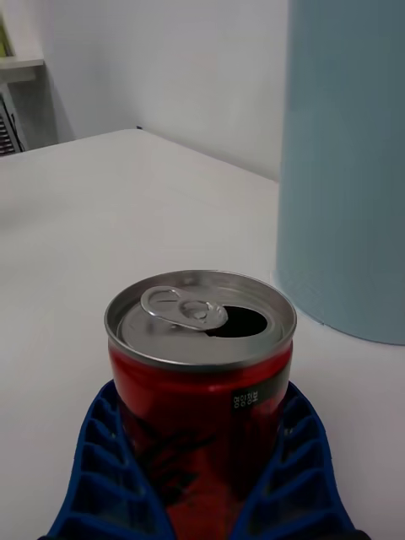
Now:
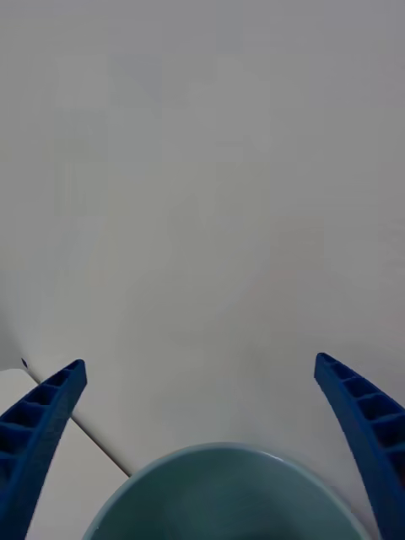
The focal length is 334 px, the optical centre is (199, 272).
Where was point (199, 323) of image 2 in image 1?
out of view
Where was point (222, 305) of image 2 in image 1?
out of view
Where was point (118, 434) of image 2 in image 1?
[244, 133]
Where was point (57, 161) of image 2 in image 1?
out of view
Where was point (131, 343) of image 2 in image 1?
out of view
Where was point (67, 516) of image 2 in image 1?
[196, 185]
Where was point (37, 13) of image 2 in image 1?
out of view
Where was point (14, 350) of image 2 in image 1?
[130, 118]
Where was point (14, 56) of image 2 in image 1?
out of view
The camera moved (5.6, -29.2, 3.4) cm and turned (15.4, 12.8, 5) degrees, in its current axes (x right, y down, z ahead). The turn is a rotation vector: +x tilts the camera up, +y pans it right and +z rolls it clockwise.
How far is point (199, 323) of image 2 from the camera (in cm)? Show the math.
Match in image 1: out of view, so can't triangulate
Depth by eye ≈ 26.2 cm
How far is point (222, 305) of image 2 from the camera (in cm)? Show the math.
Match in image 1: out of view, so can't triangulate
Depth by eye ≈ 23.9 cm
